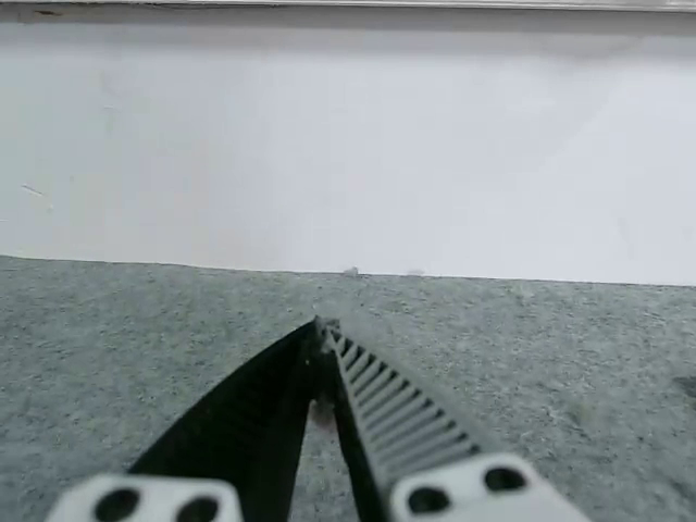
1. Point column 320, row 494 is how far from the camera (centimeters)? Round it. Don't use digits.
twenty-five centimetres
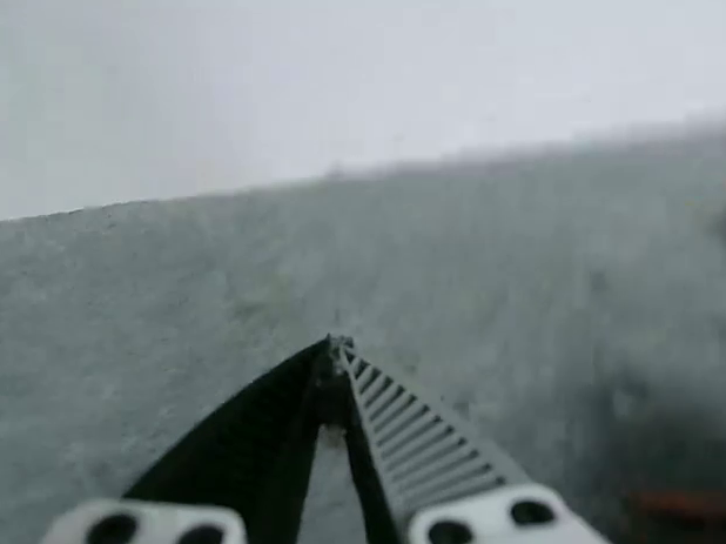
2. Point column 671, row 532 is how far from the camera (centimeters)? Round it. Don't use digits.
seventeen centimetres
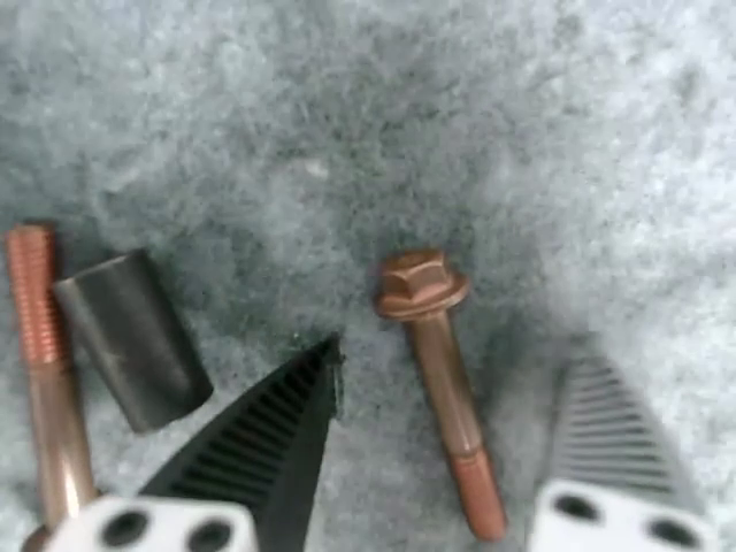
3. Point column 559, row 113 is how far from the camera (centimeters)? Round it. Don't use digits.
ten centimetres
